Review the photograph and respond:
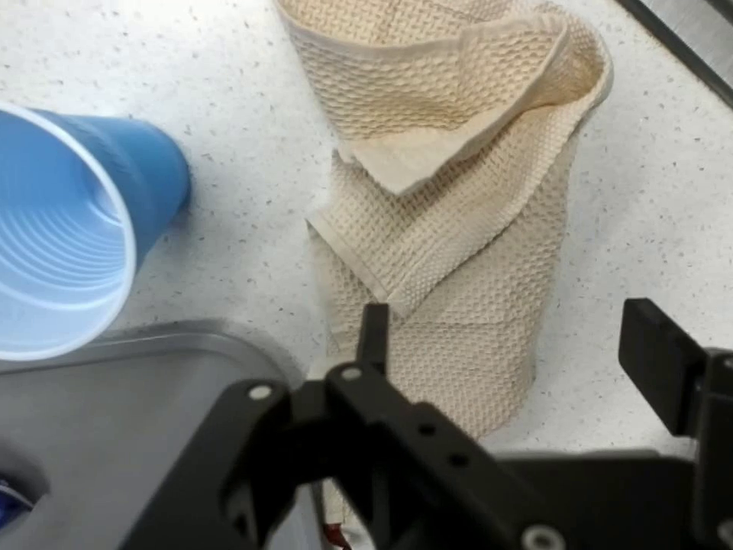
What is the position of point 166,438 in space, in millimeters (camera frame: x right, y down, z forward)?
(-125, 103, 362)

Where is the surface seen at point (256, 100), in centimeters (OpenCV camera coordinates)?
(-5.6, -9.0, 29.2)

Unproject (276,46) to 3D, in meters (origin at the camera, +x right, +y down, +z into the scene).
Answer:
(-0.045, -0.114, 0.283)

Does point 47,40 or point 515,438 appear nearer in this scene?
point 47,40

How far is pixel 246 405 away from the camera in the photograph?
0.365 feet

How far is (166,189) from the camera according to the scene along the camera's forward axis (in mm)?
266

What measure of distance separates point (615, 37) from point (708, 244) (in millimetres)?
135

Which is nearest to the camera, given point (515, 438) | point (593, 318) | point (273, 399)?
point (273, 399)

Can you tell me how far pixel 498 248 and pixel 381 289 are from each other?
6.6 centimetres

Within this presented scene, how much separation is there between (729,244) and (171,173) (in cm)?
31.5

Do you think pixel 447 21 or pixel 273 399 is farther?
pixel 447 21

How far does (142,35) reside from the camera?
281mm

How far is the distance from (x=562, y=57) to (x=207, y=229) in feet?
0.67

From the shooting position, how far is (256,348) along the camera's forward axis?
33.4 cm

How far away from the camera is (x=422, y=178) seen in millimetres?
276

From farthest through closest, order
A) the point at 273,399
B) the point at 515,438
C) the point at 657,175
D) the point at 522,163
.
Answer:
the point at 515,438 > the point at 657,175 > the point at 522,163 > the point at 273,399

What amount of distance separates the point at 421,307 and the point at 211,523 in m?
0.23

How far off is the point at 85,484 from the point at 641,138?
40.1cm

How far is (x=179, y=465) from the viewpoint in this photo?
97 mm

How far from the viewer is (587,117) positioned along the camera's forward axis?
0.28 metres

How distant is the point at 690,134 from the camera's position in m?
0.30

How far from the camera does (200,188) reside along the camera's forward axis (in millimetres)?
309
